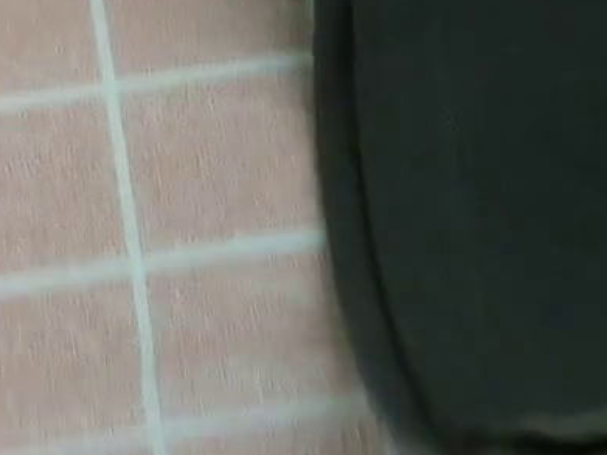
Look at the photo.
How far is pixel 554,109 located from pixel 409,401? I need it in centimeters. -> 7.4 cm.
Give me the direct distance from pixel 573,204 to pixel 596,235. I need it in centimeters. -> 0.9 cm.
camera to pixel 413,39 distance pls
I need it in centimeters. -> 31.7 cm.
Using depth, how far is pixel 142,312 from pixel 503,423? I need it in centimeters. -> 8.2 cm.
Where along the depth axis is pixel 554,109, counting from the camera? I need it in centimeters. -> 31.5 cm.
